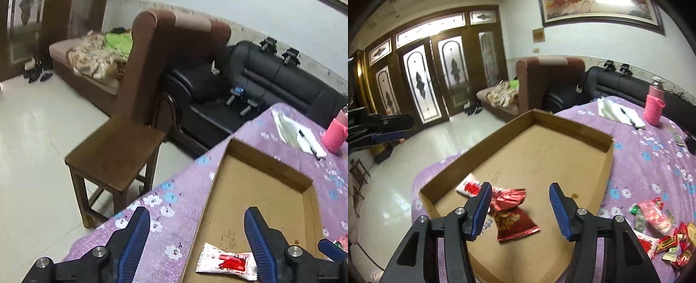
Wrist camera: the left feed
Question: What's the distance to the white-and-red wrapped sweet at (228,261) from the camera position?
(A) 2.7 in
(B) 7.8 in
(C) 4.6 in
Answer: (B)

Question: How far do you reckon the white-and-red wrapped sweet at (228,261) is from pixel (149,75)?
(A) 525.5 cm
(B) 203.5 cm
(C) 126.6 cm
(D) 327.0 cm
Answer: (C)

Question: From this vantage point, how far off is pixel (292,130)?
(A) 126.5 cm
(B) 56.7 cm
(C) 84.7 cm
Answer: (B)

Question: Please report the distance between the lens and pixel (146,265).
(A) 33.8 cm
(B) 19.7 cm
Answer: (B)

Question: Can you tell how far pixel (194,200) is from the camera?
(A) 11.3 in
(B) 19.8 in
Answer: (A)

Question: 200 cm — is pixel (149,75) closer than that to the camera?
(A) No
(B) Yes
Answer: (B)

